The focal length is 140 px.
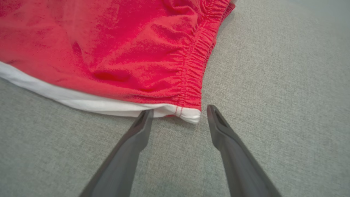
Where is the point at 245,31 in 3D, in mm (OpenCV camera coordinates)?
(97, -92, 183)

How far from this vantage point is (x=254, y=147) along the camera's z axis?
0.390ft

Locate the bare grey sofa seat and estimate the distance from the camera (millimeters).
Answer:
(287, 81), 151 millimeters

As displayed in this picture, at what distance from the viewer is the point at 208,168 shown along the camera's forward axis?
11.1cm

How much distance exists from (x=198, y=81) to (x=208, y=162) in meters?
0.068

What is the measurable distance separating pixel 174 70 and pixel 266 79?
110 millimetres

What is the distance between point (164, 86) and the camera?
10.4cm

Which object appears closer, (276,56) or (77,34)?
(77,34)

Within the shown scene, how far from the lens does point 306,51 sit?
18.1 cm

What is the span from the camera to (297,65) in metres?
0.165

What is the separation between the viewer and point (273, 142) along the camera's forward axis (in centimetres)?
12.1

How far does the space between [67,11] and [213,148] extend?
0.192m

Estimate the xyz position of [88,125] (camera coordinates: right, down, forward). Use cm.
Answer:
(-7.5, 2.4, 11.6)

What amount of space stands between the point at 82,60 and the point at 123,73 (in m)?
0.046

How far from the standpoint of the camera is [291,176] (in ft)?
0.367

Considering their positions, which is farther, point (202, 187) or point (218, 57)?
point (218, 57)

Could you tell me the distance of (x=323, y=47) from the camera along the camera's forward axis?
194mm
